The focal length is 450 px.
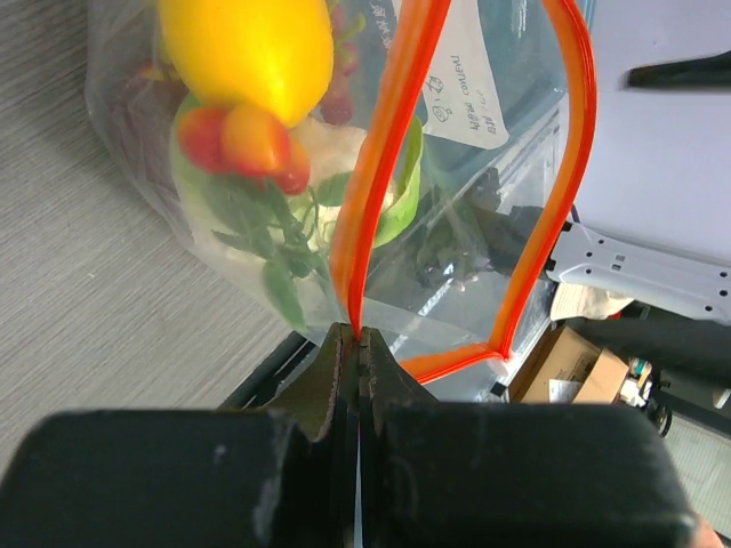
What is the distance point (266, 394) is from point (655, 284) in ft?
1.329

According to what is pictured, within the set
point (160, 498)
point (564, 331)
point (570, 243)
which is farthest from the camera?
point (564, 331)

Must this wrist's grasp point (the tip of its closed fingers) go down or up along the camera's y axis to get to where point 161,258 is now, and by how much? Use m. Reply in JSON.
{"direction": "up", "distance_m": 0.031}

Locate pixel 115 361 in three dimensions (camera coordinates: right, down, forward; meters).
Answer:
(-0.183, 0.062, 0.326)

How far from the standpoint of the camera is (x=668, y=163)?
2.252 feet

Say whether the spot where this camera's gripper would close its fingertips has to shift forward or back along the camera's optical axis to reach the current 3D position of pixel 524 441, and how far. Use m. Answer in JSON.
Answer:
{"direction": "back", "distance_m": 0.117}

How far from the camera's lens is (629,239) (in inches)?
32.56

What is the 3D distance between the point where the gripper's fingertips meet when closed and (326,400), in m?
0.067

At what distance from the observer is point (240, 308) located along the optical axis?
0.395 m

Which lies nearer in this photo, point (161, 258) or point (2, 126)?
point (2, 126)

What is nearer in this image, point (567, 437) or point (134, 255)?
point (567, 437)

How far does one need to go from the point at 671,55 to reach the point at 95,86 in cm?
67.6

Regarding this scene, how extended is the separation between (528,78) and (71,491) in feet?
2.330

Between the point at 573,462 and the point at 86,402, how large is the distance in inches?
14.50

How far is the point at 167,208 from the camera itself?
0.985ft

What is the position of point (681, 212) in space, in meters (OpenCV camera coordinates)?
(0.516, -0.104, 0.727)

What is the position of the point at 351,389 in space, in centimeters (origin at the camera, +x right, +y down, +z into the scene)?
(-0.3, 2.3, 9.2)

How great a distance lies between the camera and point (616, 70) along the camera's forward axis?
0.644 meters

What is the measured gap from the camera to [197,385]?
38.7 centimetres

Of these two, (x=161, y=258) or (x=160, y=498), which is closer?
(x=160, y=498)

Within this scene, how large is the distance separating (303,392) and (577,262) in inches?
18.26

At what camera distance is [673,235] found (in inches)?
30.05

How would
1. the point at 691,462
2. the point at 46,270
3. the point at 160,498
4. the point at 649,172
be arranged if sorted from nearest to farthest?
the point at 160,498
the point at 46,270
the point at 649,172
the point at 691,462

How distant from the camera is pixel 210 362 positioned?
15.35 inches

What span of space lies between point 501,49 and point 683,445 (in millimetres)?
4239

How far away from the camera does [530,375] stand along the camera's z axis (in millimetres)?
1319

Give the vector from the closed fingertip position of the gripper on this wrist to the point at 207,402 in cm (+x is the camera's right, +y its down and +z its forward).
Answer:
(-14.0, 9.5, 25.3)
